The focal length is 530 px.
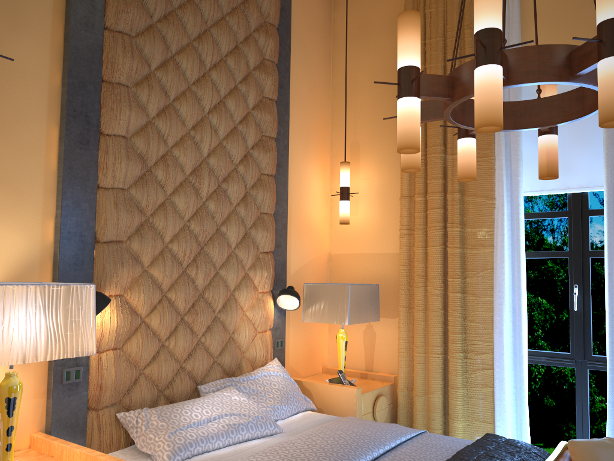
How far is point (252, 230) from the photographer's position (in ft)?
12.6

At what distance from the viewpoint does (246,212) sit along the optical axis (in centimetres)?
377

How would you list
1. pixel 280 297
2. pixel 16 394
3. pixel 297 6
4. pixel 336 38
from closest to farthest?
pixel 16 394
pixel 280 297
pixel 297 6
pixel 336 38

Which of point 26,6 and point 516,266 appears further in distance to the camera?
point 516,266

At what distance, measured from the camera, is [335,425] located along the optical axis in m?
3.14

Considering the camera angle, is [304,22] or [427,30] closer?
[427,30]

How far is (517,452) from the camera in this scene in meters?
2.73

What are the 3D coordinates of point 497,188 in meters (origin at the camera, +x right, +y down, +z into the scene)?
(1.39, -0.39, 3.86)

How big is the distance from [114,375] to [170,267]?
0.69m

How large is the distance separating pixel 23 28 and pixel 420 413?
11.6ft

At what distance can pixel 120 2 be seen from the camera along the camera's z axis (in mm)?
2949

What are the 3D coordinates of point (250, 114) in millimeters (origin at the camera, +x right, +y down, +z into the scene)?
(-412, -924, 3862)

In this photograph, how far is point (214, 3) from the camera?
355 cm

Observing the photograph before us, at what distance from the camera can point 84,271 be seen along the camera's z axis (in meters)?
2.77

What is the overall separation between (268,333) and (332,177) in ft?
5.40

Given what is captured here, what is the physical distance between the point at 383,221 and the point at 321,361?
1.34 m

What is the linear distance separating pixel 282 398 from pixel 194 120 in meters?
1.90

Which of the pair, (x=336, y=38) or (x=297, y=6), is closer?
(x=297, y=6)

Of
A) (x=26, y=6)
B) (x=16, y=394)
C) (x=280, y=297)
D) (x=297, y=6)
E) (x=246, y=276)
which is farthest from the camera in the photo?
(x=297, y=6)

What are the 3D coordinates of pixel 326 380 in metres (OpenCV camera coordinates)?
(0.15, 1.08, 4.12)

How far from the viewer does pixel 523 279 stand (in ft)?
12.4

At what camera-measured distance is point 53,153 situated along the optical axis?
8.89 feet

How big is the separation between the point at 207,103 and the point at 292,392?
79.4 inches
